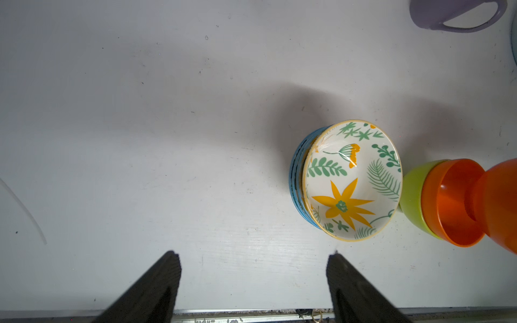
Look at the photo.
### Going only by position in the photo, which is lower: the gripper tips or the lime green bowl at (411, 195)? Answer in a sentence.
In the photo, the gripper tips appear lower than the lime green bowl at (411, 195).

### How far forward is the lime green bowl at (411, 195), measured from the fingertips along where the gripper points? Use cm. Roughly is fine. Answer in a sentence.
The approach-axis offset between the TCP and the lime green bowl at (411, 195) is 16 centimetres.

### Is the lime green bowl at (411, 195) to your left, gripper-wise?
Nope.

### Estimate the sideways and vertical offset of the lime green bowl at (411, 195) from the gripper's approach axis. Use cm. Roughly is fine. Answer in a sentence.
The sideways and vertical offset from the gripper's axis to the lime green bowl at (411, 195) is 24 centimetres to the right and 8 centimetres down.

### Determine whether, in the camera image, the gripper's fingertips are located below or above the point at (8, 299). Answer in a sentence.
In the camera image, the gripper's fingertips are above the point at (8, 299).

